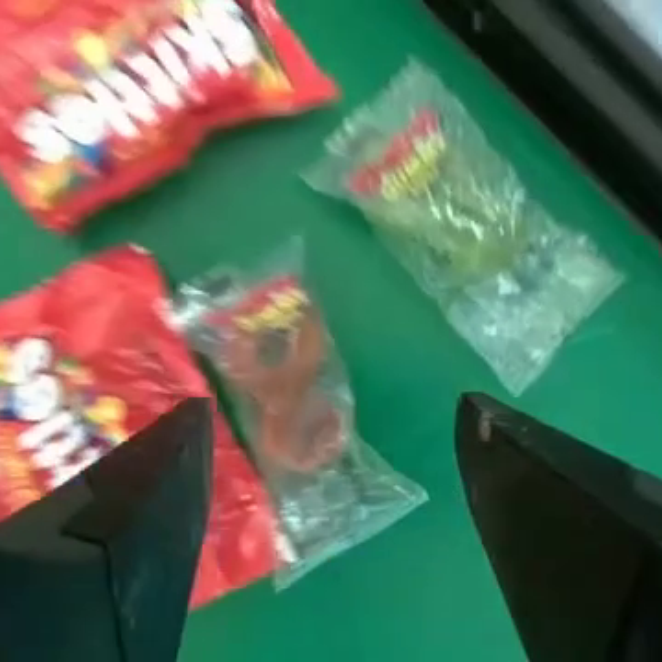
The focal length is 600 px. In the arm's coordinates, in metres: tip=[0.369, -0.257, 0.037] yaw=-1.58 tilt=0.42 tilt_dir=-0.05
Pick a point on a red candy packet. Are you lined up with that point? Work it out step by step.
Red candy packet: pixel (8, 401)
Spot straight below the gripper: (318, 420)
Offset right in the picture ≈ -0.071 m
Offset up in the picture ≈ 0.004 m
Picture right, in the arm's axes = (cos(yaw), sin(yaw)) = (cos(-1.58), sin(-1.58)) = (-0.009, -1.000)
Picture up, in the arm's axes = (-sin(yaw), cos(yaw)) = (1.000, -0.009)
Move = offset right × picture right + offset up × picture up = -0.071 × (-0.009, -1.000) + 0.004 × (1.000, -0.009) = (0.005, 0.071) m
New position = tip + move = (0.369, -0.257) + (0.005, 0.071) = (0.374, -0.186) m
Length of the move = √(0.005² + 0.071²) = 0.071 m
Lined up (within 0.02 m)? 0.071 ≥ 0.02, so no
